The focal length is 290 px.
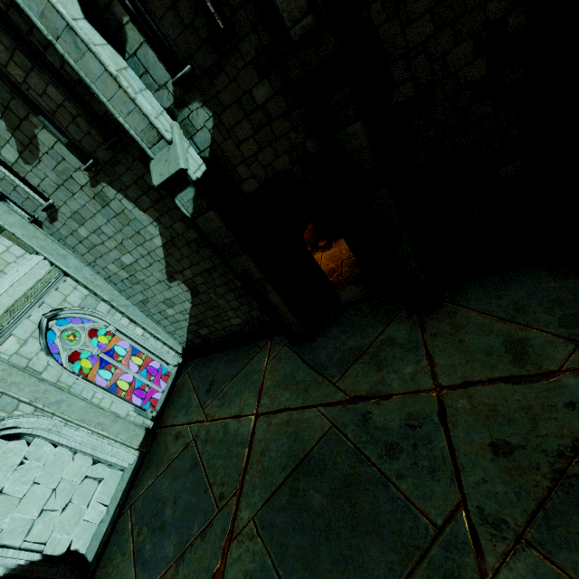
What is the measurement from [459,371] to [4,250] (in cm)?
1103

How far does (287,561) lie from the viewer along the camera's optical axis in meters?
4.84

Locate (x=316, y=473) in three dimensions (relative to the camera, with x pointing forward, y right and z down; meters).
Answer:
(5.53, 0.51, 3.52)

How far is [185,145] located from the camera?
221 inches

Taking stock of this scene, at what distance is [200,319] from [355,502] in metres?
6.61

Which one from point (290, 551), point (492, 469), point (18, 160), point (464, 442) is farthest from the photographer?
point (18, 160)

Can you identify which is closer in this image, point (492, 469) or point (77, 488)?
point (492, 469)

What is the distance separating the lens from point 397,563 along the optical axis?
410 cm

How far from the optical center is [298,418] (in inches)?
257

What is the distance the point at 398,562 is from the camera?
410cm

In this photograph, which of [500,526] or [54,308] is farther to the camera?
[54,308]

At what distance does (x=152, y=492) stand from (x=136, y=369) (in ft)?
12.5

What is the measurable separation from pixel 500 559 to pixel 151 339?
9913mm

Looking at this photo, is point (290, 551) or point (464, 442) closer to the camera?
point (464, 442)

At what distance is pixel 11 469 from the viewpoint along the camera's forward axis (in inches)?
258

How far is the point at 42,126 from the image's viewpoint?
600 centimetres

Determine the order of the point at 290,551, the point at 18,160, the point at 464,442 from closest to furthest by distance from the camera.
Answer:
the point at 464,442 → the point at 290,551 → the point at 18,160

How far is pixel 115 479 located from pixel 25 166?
8427 millimetres

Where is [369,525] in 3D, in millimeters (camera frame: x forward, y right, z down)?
(4559, 1261, 3711)

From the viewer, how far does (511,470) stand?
4.09 m

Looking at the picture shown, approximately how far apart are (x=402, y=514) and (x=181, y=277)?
23.9 ft

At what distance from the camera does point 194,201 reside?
5859mm

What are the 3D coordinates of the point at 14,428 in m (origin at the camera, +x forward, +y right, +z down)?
(6.60, -6.28, 3.16)
